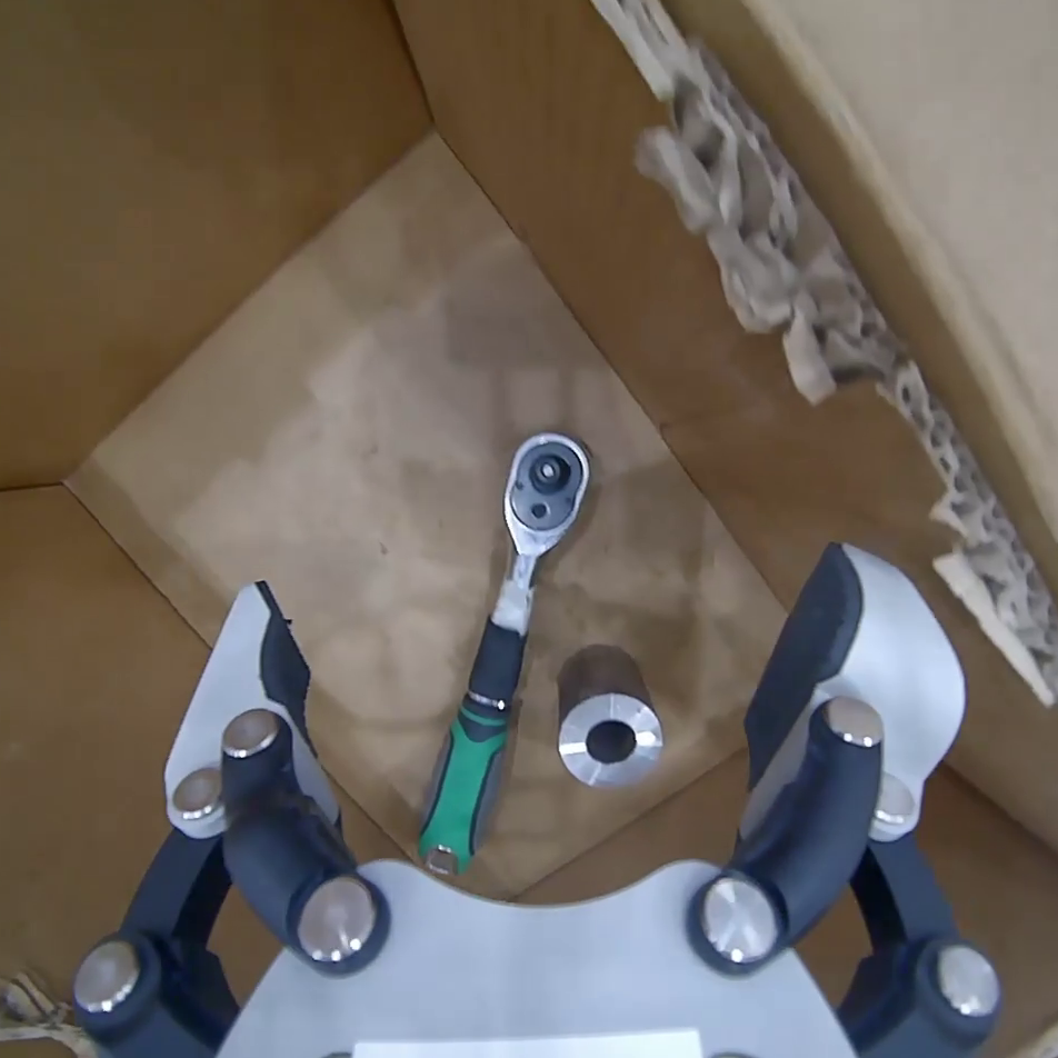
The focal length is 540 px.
Q1. What is the longest dimension of the metal cylinder seen at (610, 735)?
1: 0.034 metres
2: 0.055 metres
A1. 2

